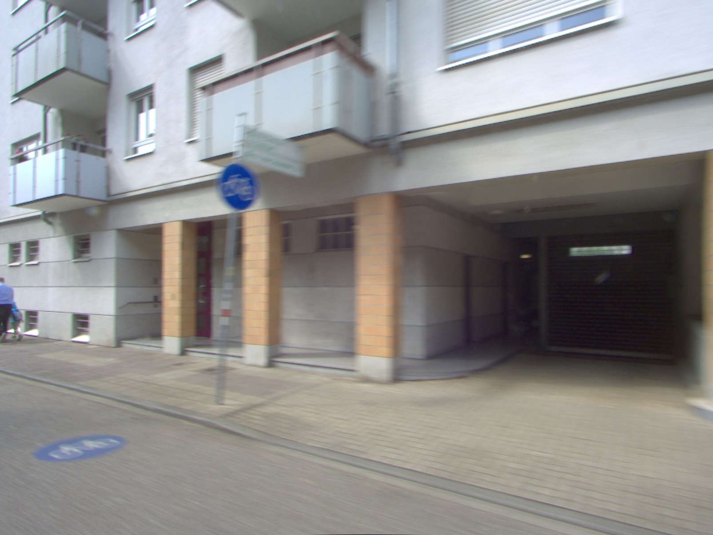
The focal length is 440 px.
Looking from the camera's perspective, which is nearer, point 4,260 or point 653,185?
point 653,185

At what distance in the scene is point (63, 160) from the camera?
33.8ft

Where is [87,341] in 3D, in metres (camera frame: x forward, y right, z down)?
(11.64, -7.11, 1.87)

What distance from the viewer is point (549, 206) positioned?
29.1 ft

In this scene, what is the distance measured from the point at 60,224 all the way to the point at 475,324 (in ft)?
38.4

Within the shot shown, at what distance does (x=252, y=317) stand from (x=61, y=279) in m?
7.72

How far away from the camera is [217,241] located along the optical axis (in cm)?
1087

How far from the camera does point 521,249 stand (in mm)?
13843

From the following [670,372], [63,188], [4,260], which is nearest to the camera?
[670,372]

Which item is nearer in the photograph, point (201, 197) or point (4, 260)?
point (201, 197)

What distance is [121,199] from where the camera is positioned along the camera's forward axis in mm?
10859

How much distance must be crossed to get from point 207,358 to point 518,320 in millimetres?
9282

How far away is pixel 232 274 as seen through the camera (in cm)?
1058

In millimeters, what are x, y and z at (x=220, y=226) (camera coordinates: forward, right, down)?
(10864, -3346, -964)

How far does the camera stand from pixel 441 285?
27.5 feet

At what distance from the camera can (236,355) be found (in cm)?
857

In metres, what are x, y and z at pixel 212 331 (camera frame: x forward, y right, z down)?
(11.16, -3.66, 1.57)

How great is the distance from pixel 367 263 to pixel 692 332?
5955 mm

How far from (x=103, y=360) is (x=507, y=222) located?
9.78 meters

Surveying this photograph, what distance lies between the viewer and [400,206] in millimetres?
6939

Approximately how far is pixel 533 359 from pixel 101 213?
428 inches

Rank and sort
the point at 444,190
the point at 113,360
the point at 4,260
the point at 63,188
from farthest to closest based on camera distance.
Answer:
the point at 4,260, the point at 63,188, the point at 113,360, the point at 444,190
